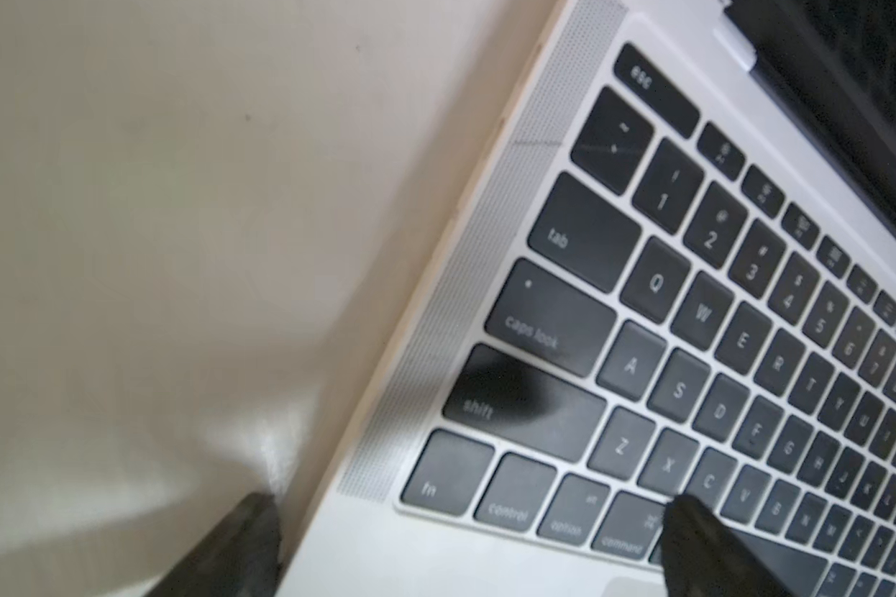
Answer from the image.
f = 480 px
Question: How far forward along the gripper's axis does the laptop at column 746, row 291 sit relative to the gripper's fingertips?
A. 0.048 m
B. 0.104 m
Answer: A

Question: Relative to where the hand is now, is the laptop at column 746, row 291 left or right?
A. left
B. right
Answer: B

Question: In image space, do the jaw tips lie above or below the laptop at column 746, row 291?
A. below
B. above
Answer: A

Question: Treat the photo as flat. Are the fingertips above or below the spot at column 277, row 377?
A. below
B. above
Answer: A

